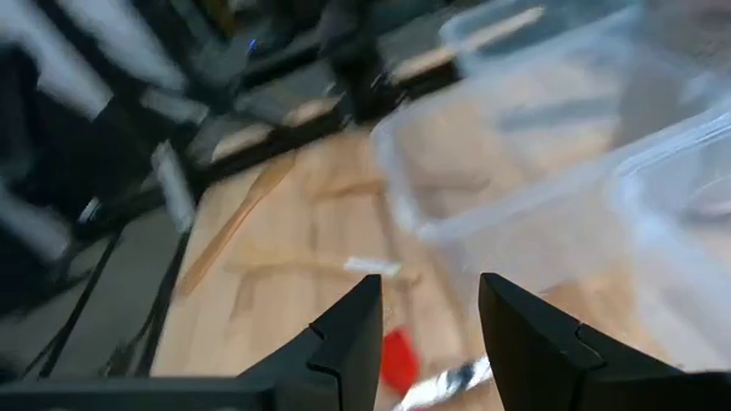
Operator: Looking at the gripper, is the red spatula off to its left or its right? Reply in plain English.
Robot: I'm going with left.
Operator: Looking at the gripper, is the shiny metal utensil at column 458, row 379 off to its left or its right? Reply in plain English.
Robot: I'm going with right.
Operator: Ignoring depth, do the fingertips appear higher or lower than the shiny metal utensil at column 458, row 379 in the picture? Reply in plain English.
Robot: In the picture, the fingertips appear higher than the shiny metal utensil at column 458, row 379.
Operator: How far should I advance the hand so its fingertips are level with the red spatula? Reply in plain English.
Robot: Around 20.9 centimetres forward.
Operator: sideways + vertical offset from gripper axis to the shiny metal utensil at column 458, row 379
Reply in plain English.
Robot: You'd move 3.9 centimetres right and 19.1 centimetres down.
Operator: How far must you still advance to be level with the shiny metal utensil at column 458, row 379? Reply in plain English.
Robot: The shiny metal utensil at column 458, row 379 is 17.4 centimetres ahead.
